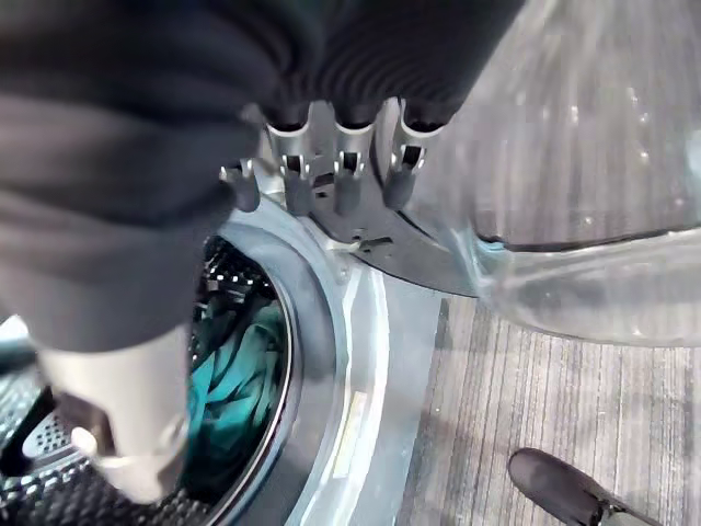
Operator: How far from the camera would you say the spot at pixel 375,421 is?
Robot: 0.419 m
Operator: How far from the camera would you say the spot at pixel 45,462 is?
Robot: 0.478 m
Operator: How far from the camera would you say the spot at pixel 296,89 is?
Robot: 0.071 m
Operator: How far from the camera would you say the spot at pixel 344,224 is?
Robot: 0.330 m
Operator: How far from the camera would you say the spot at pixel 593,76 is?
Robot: 0.197 m
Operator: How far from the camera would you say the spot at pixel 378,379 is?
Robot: 0.432 m
